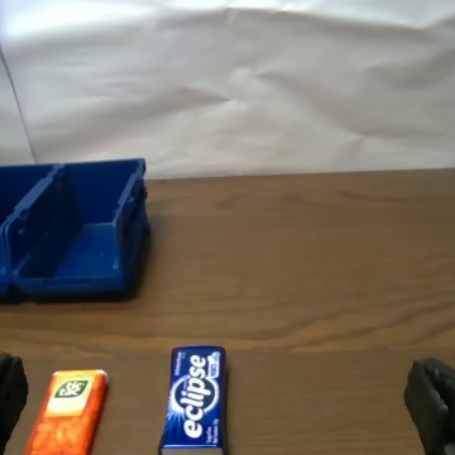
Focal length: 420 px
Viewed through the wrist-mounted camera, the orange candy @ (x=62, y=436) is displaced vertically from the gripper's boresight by 6 inches down.
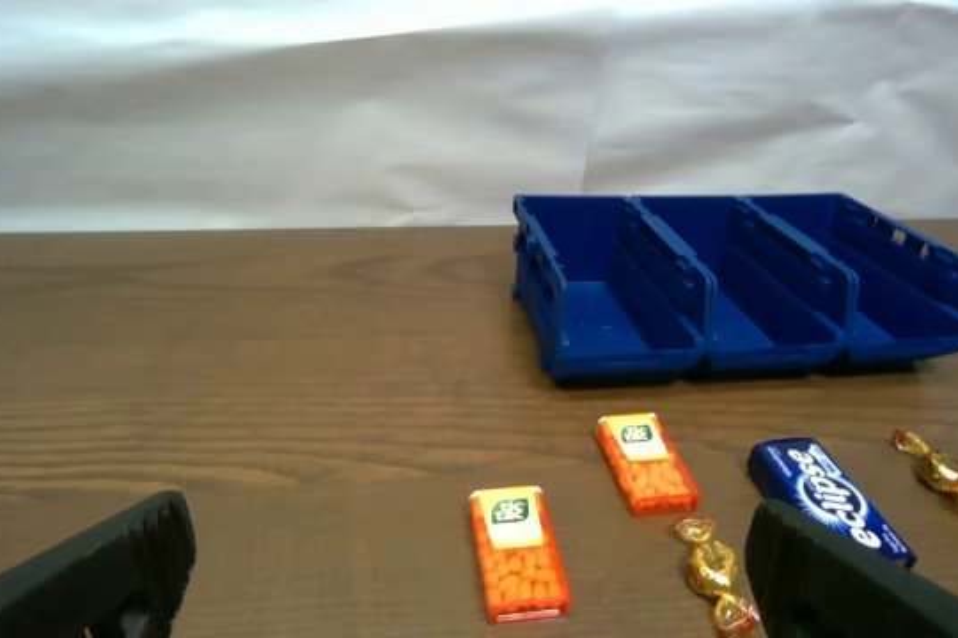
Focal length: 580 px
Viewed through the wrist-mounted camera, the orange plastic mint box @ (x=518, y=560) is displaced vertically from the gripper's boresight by 6 inches down.
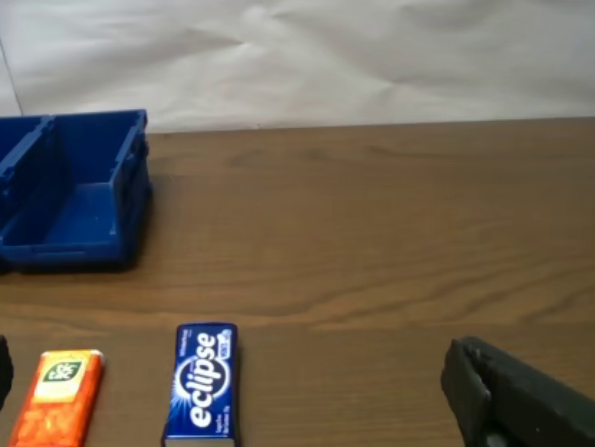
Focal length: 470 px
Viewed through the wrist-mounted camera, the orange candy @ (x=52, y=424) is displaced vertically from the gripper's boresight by 6 inches down.
